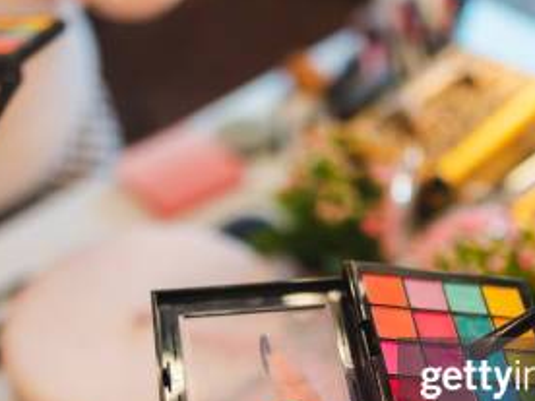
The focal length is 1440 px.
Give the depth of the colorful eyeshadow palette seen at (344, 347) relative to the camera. Depth: 72.1 centimetres.
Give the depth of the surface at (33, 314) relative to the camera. Depth: 93.2 centimetres.
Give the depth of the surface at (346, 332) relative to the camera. Depth: 72.5 centimetres.
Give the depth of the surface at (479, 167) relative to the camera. Depth: 106.1 centimetres.
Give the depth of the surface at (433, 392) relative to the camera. Depth: 69.6 centimetres.
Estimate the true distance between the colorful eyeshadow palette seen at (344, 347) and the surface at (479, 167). It comes to 37.5 centimetres.
